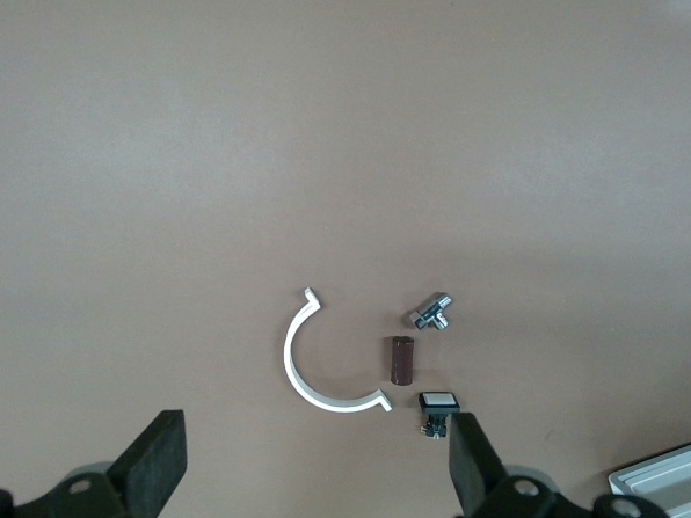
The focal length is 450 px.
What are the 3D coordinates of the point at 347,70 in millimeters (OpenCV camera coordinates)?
(2, -237, 566)

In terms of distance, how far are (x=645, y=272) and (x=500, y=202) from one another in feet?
0.77

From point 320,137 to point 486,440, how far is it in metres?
0.50

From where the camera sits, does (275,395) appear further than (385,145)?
Yes

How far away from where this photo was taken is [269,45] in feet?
1.83

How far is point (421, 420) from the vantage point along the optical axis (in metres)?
0.63

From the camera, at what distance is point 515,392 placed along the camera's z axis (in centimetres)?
63.5

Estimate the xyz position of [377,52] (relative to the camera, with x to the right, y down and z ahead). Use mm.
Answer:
(40, -258, 564)

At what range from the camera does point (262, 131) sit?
571mm

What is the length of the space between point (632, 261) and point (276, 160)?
1.654 ft

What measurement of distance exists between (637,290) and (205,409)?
0.62 meters

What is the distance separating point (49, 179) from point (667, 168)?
0.81m

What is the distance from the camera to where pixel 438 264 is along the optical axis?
23.82 inches

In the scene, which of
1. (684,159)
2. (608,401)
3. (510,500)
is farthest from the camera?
(608,401)

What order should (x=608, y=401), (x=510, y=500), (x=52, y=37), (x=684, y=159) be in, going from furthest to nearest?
(x=608, y=401) → (x=684, y=159) → (x=52, y=37) → (x=510, y=500)

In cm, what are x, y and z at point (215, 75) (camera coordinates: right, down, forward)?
(-16.2, -22.7, 55.9)

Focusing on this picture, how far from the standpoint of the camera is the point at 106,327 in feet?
1.95

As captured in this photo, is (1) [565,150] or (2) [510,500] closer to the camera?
(2) [510,500]

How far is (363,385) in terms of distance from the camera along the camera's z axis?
2.043 feet

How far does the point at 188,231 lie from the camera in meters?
0.58

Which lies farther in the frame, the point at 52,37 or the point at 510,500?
the point at 52,37

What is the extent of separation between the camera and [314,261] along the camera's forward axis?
0.60 meters

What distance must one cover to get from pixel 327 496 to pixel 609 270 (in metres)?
0.51
